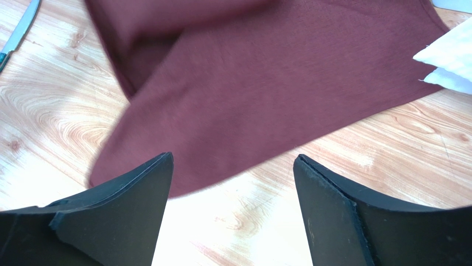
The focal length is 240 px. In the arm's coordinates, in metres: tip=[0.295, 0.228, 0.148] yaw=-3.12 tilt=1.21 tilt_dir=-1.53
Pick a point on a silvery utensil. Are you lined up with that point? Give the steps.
Silvery utensil: at (19, 30)
Where the gripper would land, going straight down: (241, 183)
Offset right in the image ≈ -0.335 m
Offset up in the image ≈ 0.232 m
Image right, in the arm's axes = (cos(yaw), sin(yaw)) = (cos(-3.12), sin(-3.12)) = (-1.000, -0.022)
Image up, in the arm's axes = (-sin(yaw), cos(yaw)) = (0.022, -1.000)
Move = offset right × image right + offset up × image up = -0.335 × (-1.000, -0.022) + 0.232 × (0.022, -1.000) = (0.340, -0.225) m
Target = tip + move = (0.295, 0.228) + (0.340, -0.225) = (0.635, 0.003) m
Length of the move = √(0.340² + (-0.225)²) = 0.408 m
Lined up (within 0.02 m)? 0.408 ≥ 0.02, so no
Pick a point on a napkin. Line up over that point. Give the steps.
Napkin: at (265, 83)
Where the gripper would land, going straight down: (241, 183)
Offset right in the image ≈ 0.034 m
Offset up in the image ≈ 0.125 m
Image right, in the arm's axes = (cos(yaw), sin(yaw)) = (cos(-3.12), sin(-3.12)) = (-1.000, -0.022)
Image up, in the arm's axes = (-sin(yaw), cos(yaw)) = (0.022, -1.000)
Move = offset right × image right + offset up × image up = 0.034 × (-1.000, -0.022) + 0.125 × (0.022, -1.000) = (-0.031, -0.126) m
Target = tip + move = (0.295, 0.228) + (-0.031, -0.126) = (0.264, 0.102) m
Length of the move = √((-0.031)² + (-0.126)²) = 0.130 m
Lined up before moving (within 0.02 m)? 0.130 ≥ 0.02, so no
